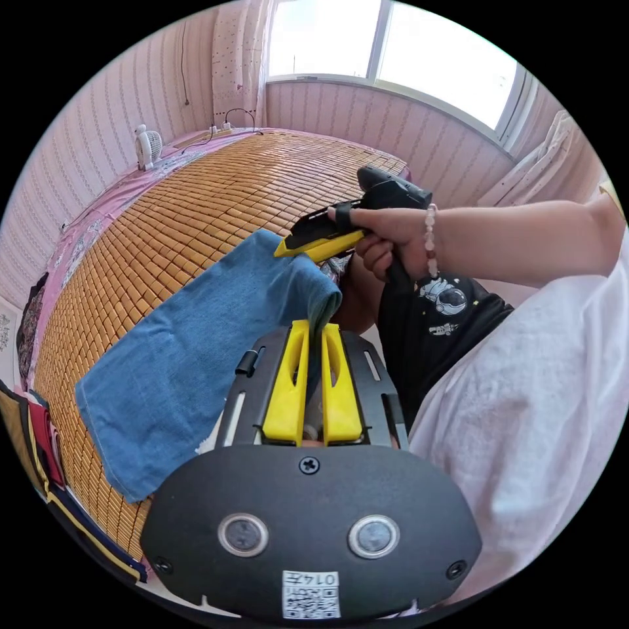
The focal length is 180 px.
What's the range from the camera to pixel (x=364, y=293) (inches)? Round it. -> 16 inches.
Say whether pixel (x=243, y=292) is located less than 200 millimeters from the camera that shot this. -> No.
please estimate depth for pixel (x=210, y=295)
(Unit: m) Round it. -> 0.32 meters.
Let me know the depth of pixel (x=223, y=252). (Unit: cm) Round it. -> 38 centimeters.
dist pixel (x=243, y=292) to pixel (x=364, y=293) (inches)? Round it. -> 10 inches.
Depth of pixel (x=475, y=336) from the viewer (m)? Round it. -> 0.20 meters.
